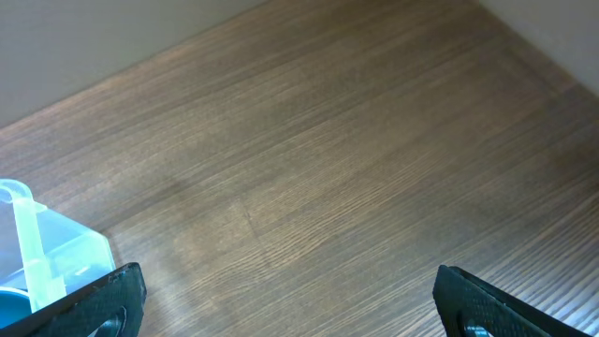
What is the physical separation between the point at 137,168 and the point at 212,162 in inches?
4.03

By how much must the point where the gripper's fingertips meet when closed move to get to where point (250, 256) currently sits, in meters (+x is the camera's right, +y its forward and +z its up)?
(-0.053, 0.256, -0.069)

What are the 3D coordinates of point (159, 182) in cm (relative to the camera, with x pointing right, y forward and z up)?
(-17.8, 39.4, -1.9)

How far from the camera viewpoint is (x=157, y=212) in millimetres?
378

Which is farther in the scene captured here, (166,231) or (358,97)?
(358,97)

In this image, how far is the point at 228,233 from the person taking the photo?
0.363 m

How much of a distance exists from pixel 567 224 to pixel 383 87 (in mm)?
275

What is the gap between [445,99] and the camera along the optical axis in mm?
421

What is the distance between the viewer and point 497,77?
1.416 feet

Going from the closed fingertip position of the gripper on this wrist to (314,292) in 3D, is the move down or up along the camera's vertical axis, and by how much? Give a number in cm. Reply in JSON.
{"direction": "down", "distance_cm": 10.2}

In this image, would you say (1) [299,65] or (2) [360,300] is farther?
(1) [299,65]

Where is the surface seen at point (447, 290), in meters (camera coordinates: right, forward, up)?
(0.044, 0.088, -0.036)

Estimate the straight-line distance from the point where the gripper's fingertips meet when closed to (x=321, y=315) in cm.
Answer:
26.1

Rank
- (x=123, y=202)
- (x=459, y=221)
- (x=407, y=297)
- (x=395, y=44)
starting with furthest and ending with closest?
(x=395, y=44)
(x=123, y=202)
(x=459, y=221)
(x=407, y=297)

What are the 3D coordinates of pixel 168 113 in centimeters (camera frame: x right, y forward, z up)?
(-18.4, 43.5, 7.7)

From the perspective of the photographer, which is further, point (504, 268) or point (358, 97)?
point (358, 97)

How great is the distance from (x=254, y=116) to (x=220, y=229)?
161mm

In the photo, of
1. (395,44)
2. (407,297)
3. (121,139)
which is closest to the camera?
(407,297)

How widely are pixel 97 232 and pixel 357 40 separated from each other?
45.0 cm

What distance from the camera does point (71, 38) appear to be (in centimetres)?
40.0

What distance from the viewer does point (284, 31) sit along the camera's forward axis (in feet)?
1.596

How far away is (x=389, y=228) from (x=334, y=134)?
14.1 centimetres

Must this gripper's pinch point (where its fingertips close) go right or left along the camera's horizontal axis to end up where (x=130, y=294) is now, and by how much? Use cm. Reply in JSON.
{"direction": "left", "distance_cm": 4.7}

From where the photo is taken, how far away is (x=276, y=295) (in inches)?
13.11

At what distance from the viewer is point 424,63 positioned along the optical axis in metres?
0.448

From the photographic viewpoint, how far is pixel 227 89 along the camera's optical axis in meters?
0.446

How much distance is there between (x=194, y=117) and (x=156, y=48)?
0.147 metres
